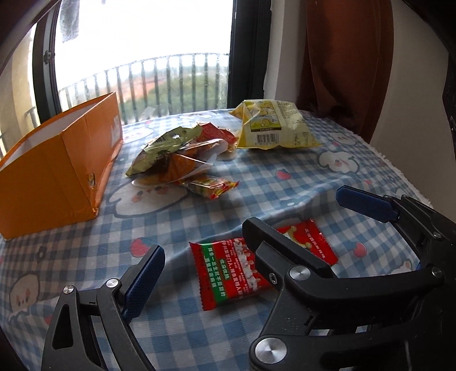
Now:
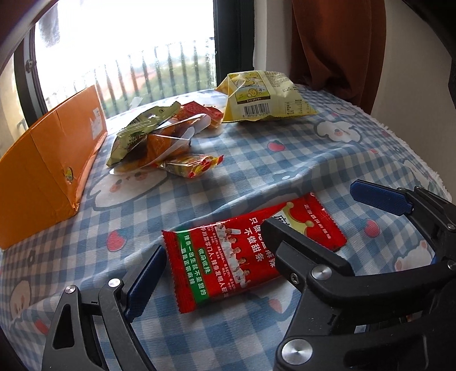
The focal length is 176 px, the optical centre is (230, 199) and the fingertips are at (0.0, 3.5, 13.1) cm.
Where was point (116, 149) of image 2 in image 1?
[139, 162]
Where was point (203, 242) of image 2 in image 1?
[223, 254]
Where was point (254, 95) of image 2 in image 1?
[267, 125]
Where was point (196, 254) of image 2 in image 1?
[218, 264]
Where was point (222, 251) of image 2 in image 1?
[239, 262]
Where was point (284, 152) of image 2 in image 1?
[290, 180]
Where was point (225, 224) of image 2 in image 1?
[242, 241]
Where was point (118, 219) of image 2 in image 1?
[142, 228]
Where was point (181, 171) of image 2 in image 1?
[202, 192]
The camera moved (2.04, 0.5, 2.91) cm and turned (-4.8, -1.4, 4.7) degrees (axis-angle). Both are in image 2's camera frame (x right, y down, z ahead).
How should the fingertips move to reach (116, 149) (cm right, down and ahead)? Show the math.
Same point in image 1: (139, 162)
Lens distortion: too large to triangulate
Depth ≈ 17.7 cm
Right of the camera ≈ -14.1 cm
Down from the camera ≈ -6.1 cm
From the fingertips = (right, down, depth) - fingertips = (-14.1, -6.1, 17.7) - (0.0, 3.5, 13.1) = (-14.1, -9.6, 4.6) cm
If I closed now, would that point be between the fingertips? no
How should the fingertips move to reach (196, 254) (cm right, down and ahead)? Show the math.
Same point in image 1: (218, 264)
Lens distortion: small
Without the rotation = (218, 264) rotated by (4.8, 1.4, -4.7) degrees = (227, 248)
Shift in x = 227 - 196 = 31 px
Pixels from centre = 227 - 230 = -3 px
Depth = (focal length × move right - pixels from centre × move ahead) / shift = (176 × 2.04 - (-3) × 2.91) / 31 = (359.04 - (-8.73)) / 31 = 367.77 / 31 = 11.9 cm
Right of the camera ≈ -2.4 cm
Down from the camera ≈ 4.0 cm
From the fingertips = (right, down, depth) - fingertips = (-2.4, 4.0, 11.9) - (0.0, 3.5, 13.1) = (-2.4, 0.5, -1.2) cm
If I closed now, would that point be between the fingertips? maybe
